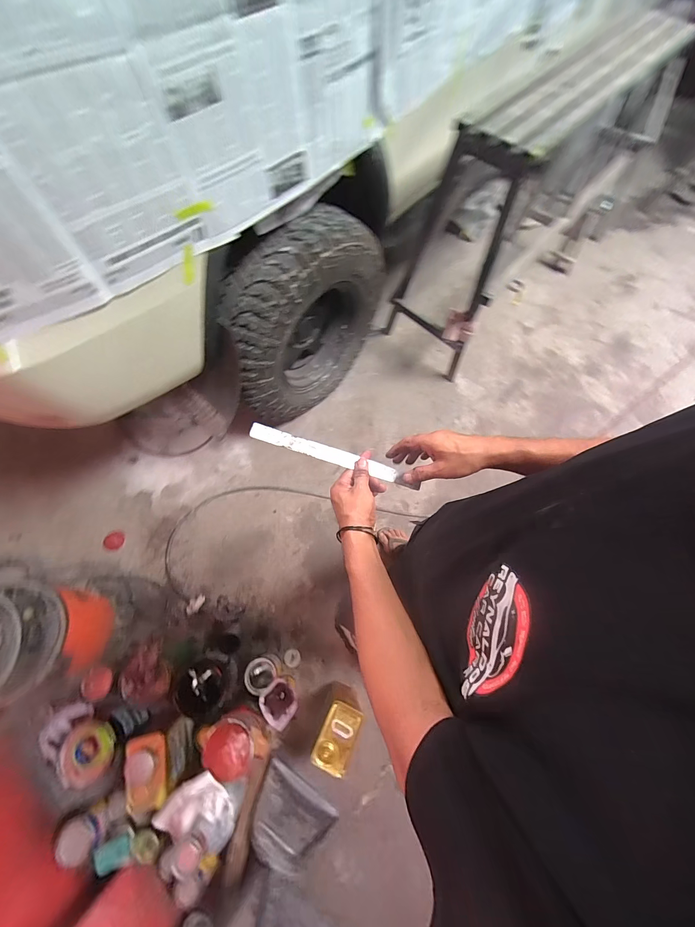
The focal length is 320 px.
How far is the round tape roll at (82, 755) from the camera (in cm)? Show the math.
Opposite edges: (86, 719), (85, 789)
Physical span ≈ 21.0 cm
Span in the image = √((86 − 85)² + (789 − 719)²) = 70 px
Depth = focal length × physical span ÷ span in the image = 320 × 21.0 ÷ 70 = 96.0 cm
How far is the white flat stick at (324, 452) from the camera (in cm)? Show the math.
Opposite edges: (250, 428), (397, 477)
Physical span ≈ 25.6 cm
Span in the image = √((397 − 250)² + (477 − 428)²) = 155 px
Depth = focal length × physical span ÷ span in the image = 320 × 25.6 ÷ 155 = 52.9 cm
